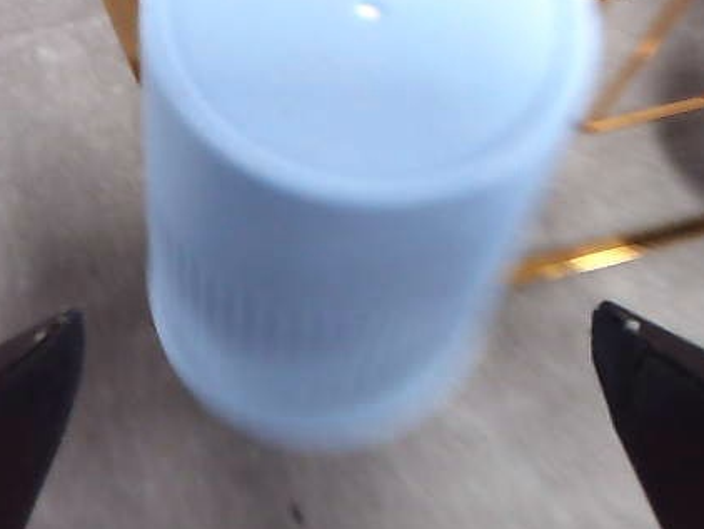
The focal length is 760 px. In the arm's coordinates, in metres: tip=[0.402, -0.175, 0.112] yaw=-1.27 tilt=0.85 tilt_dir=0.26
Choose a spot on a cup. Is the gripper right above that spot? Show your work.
Cup: pixel (359, 136)
Going straight down, the gripper lands at: (339, 331)
Error right in the picture ≈ 0.001 m
Error up in the picture ≈ 0.009 m
Picture right, in the arm's axes = (cos(yaw), sin(yaw)) = (cos(-1.27), sin(-1.27)) = (0.296, -0.955)
Picture up, in the arm's axes = (-sin(yaw), cos(yaw)) = (0.955, 0.296)
Move = error right · picture right + error up · picture up = 0.001 · (0.296, -0.955) + 0.009 · (0.955, 0.296) = (0.009, 0.002) m
Target = tip + move = (0.402, -0.175) + (0.009, 0.002) = (0.411, -0.173) m
Distance to move = √(0.009² + 0.002²) = 0.009 m
Lined up (within 0.02 m)? 0.009 < 0.02, so yes
